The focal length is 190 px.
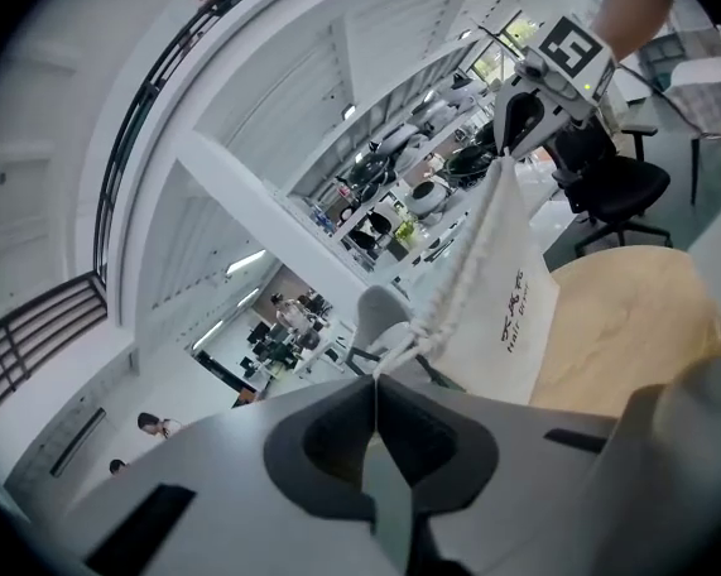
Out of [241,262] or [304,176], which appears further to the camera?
[241,262]

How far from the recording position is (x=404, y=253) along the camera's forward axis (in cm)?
120.2

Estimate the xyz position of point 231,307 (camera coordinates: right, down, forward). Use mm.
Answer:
(-3278, 516, 4405)

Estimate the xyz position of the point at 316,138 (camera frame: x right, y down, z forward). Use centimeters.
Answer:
(-70.5, -226.5, 241.9)

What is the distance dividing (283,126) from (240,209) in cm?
162.0

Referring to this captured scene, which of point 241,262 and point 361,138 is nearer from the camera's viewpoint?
point 361,138

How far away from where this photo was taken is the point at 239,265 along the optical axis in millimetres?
3032

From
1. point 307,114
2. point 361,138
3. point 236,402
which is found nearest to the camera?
point 361,138

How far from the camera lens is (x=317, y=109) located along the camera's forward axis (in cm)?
185.1

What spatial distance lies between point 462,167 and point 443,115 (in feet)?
1.311

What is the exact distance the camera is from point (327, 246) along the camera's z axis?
1161 mm

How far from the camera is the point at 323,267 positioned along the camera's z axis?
43.66 inches

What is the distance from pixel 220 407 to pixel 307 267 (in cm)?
357.3

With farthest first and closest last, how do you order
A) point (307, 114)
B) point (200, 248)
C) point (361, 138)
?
point (200, 248) > point (307, 114) > point (361, 138)

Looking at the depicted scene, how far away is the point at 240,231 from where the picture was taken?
2.982 m

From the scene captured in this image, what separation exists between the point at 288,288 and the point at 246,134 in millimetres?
4273

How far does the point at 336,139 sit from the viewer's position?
91.4 centimetres

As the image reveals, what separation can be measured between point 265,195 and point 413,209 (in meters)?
0.989

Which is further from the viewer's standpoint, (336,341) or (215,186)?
(336,341)

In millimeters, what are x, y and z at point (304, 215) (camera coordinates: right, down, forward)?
(-339, -436, 1092)

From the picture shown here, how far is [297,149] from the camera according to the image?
2.352 metres

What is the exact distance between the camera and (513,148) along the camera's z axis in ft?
0.542

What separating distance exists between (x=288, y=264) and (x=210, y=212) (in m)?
1.825
